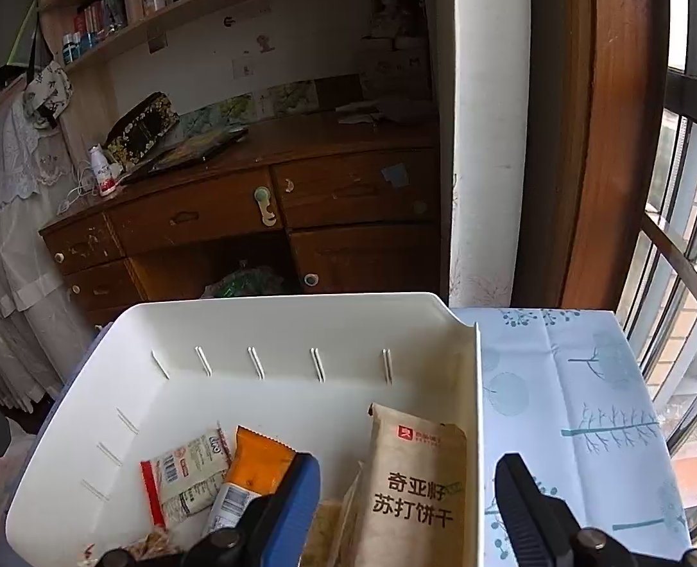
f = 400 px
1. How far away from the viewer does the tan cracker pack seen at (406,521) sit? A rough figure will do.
about 7 inches
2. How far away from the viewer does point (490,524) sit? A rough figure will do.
about 8 inches
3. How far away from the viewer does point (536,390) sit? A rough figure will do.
about 11 inches
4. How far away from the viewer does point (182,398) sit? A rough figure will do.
about 13 inches
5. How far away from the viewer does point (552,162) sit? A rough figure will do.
about 19 inches
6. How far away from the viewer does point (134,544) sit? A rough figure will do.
about 9 inches
